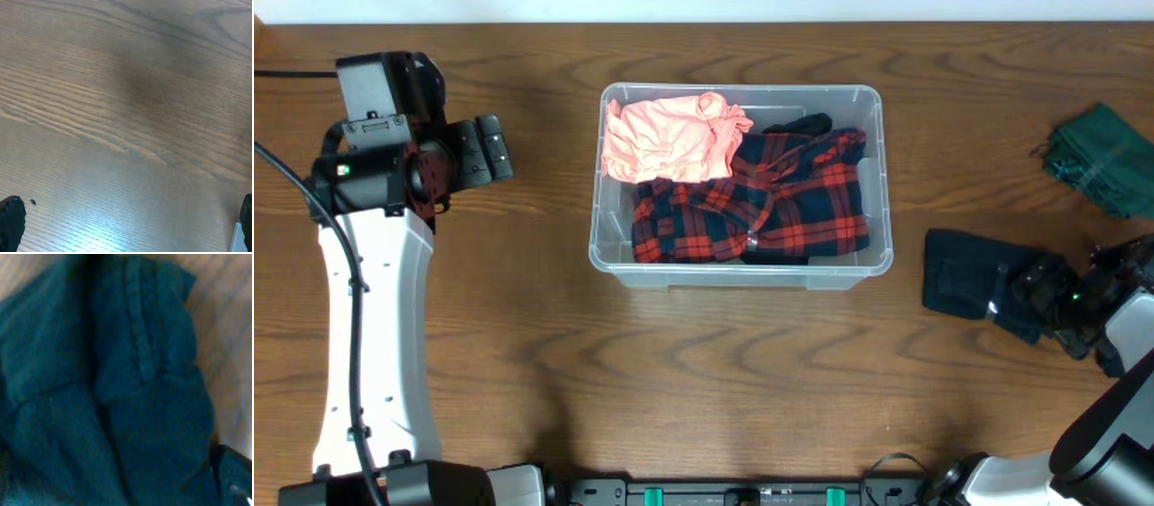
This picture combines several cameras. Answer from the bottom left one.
camera-to-dark cloth seen at column 100, row 359 distance: 8cm
the dark cloth seen at column 100, row 359 height off gripper centerline, wrist view: up 4cm
